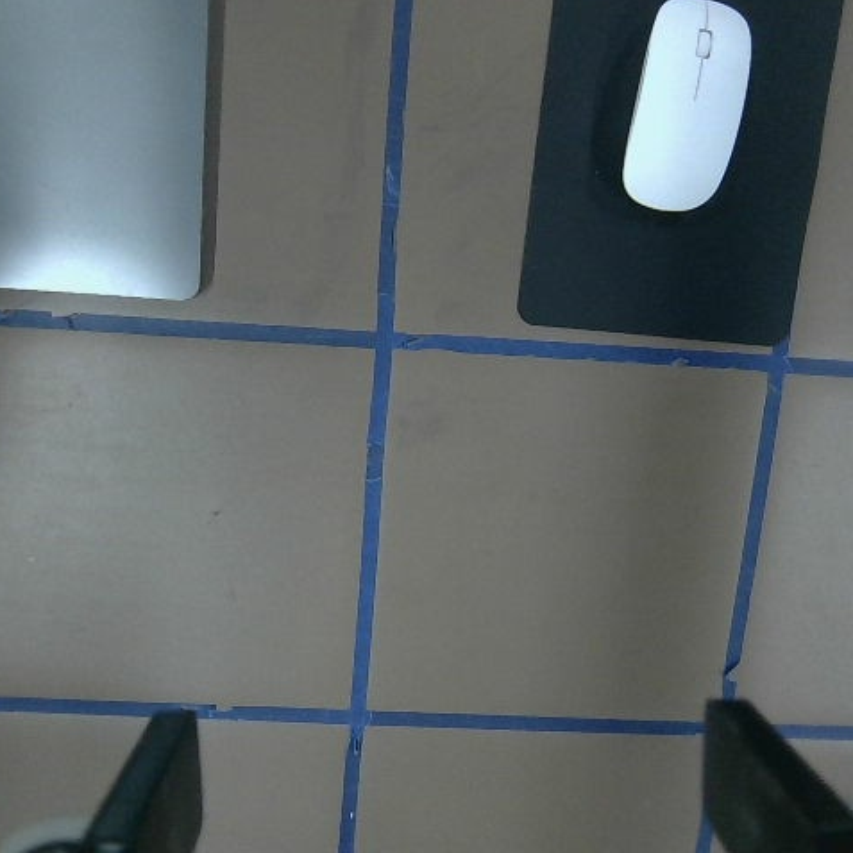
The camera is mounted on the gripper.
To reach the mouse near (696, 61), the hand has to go right.
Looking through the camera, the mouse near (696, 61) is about 17.4 in away.
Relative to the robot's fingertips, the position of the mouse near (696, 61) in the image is higher.
